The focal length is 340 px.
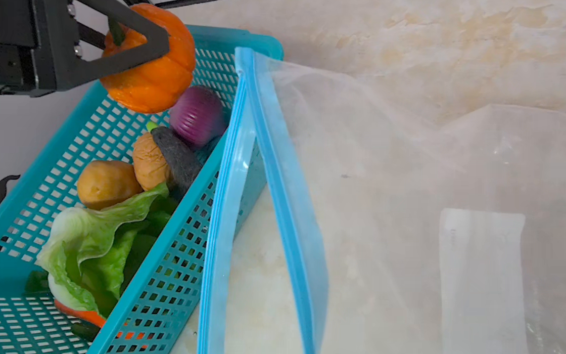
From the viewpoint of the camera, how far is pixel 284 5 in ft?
1.723

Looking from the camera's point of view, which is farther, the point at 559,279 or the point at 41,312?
the point at 41,312

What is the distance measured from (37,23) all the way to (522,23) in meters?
0.397

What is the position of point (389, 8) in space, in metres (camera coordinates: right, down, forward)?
(0.134, -0.196, 0.421)

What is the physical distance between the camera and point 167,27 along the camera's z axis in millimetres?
271

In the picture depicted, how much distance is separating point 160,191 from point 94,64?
0.143m

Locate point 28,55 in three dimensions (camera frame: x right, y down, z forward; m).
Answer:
(-0.144, -0.064, 0.209)

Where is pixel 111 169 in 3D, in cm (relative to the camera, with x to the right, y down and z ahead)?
(-18.9, -0.7, 39.7)

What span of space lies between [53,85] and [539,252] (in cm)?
33.4

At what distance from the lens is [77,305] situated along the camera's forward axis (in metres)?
0.341

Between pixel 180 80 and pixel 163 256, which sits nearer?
pixel 163 256

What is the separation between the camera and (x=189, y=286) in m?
0.312

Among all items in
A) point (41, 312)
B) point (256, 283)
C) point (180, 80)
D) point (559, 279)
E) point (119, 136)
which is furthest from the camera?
point (119, 136)

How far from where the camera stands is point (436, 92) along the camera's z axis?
334 millimetres

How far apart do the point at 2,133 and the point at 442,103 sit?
0.694m

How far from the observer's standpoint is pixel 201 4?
0.647 metres

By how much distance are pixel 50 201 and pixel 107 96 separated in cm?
13.5

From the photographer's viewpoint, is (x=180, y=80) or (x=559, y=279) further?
(x=180, y=80)

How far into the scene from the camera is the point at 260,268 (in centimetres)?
33.5

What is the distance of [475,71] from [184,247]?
31.3 centimetres

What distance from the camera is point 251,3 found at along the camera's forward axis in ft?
1.871

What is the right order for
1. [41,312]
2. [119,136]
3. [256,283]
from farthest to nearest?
[119,136] > [41,312] > [256,283]

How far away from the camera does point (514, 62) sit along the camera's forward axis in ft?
1.014
